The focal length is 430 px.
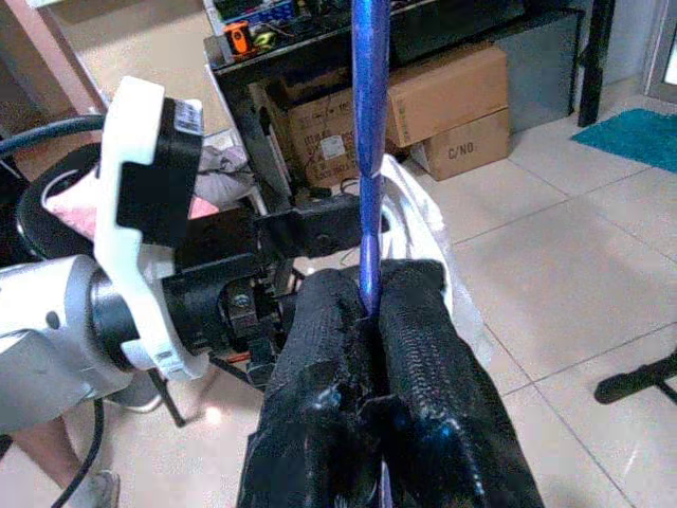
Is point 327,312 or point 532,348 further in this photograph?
point 532,348

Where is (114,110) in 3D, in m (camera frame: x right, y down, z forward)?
(-0.070, -0.043, 0.133)

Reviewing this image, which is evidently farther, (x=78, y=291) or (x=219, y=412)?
(x=219, y=412)

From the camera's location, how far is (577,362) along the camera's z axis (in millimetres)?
939

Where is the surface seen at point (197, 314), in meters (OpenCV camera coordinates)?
(-0.056, 0.026, 0.171)

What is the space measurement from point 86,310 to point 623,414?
3.300 ft

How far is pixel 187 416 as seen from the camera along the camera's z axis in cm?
113.4

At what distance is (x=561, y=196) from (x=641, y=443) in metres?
0.709

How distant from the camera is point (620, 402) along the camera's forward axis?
869 millimetres

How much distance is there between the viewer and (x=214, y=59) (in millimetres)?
1319

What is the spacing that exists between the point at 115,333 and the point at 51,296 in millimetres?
28

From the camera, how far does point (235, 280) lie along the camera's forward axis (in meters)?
0.173

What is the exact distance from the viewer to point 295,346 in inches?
2.69

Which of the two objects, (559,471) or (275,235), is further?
(559,471)

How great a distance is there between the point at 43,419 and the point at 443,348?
19.3cm

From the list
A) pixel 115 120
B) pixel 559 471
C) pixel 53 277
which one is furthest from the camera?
pixel 559 471

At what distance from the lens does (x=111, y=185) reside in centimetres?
13.4

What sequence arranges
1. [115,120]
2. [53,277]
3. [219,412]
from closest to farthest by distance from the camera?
[115,120]
[53,277]
[219,412]

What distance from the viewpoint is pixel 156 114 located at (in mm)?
136

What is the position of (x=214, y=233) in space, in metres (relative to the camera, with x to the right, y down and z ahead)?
(-0.054, -0.007, 0.186)

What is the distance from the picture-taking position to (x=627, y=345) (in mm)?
936

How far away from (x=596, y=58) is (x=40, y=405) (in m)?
1.729
